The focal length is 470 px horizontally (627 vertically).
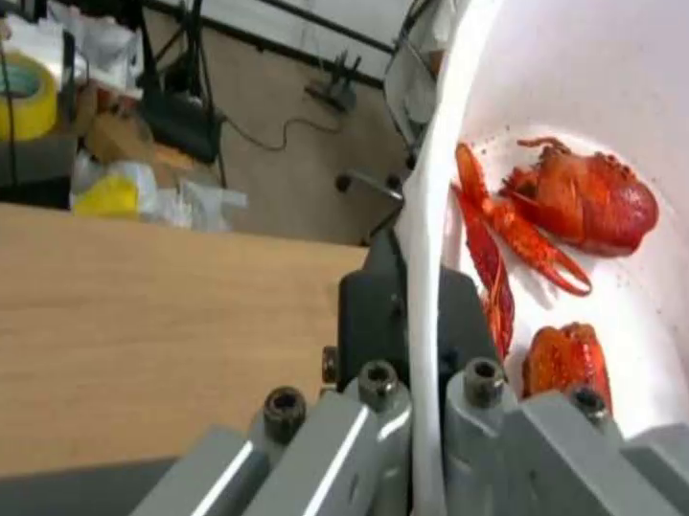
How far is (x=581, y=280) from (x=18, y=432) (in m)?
0.48

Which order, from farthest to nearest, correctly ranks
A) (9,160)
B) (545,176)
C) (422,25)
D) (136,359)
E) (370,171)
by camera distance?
(370,171)
(422,25)
(9,160)
(136,359)
(545,176)

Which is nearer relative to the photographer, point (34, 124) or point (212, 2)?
point (34, 124)

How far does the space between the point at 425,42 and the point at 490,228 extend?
6.087 feet

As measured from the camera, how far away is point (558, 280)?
0.21 meters

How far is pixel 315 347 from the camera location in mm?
646

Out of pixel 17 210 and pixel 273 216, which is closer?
pixel 17 210

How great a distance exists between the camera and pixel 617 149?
0.742 feet

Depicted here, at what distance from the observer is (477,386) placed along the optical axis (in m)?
0.10

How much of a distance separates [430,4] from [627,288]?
1946 millimetres

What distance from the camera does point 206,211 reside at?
1.78 metres

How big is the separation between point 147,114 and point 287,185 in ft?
2.25

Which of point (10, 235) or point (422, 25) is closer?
point (10, 235)

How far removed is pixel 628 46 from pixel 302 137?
2506 mm

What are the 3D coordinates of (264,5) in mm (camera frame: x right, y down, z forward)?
(-482, -1160, 2859)

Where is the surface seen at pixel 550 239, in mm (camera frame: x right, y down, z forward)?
(95, -6, 212)

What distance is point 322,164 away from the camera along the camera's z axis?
2.58 meters

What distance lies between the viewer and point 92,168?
165.9 cm

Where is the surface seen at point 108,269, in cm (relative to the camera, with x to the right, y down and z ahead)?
(-28.9, 1.1, 57.6)

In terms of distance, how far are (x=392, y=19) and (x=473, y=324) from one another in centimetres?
335.6

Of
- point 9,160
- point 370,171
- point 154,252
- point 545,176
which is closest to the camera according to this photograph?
point 545,176

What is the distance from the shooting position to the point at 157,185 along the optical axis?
1746 millimetres

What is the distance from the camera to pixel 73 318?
1.700 ft
